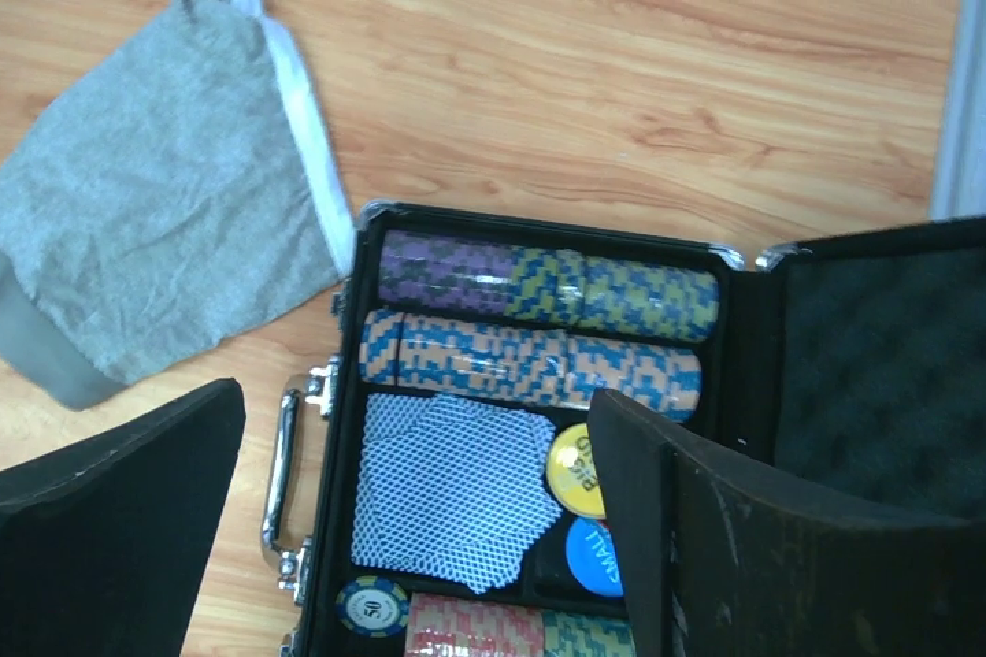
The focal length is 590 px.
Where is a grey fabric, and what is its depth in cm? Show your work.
Location: (145, 212)
Edge pixels: (66, 91), (223, 336)
Size in pixels = √((223 - 66)² + (336 - 91)²) = 291 px
Physical size ≈ 17.2 cm
Distance from the camera = focal length · physical size / size in pixels = 590 · 17.2 / 291 = 34.9 cm
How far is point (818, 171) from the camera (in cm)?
35.7
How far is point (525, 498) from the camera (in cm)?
31.1
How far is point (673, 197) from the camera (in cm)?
35.4
